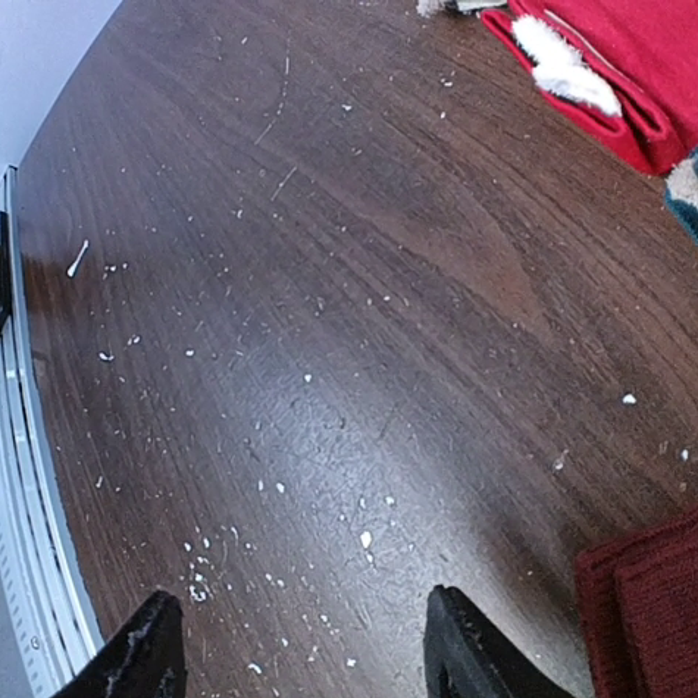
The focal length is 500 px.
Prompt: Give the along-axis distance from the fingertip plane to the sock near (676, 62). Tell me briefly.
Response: Approximately 65mm.

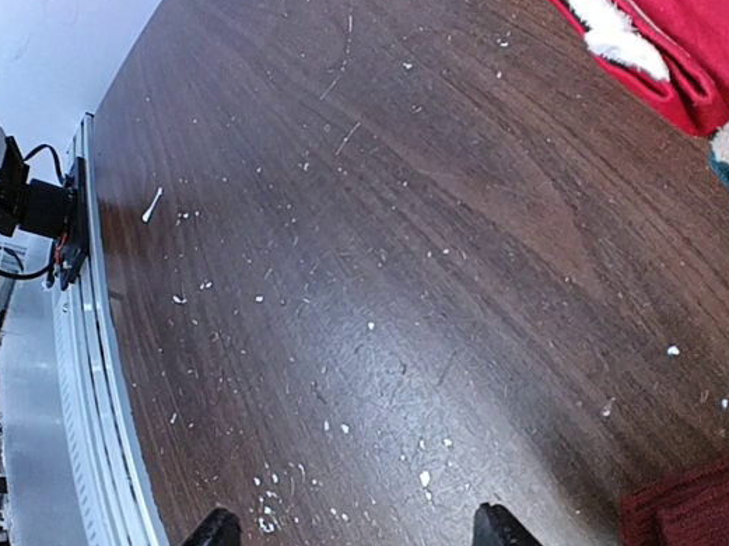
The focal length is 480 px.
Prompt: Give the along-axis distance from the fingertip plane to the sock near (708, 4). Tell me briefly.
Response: Approximately 68mm.

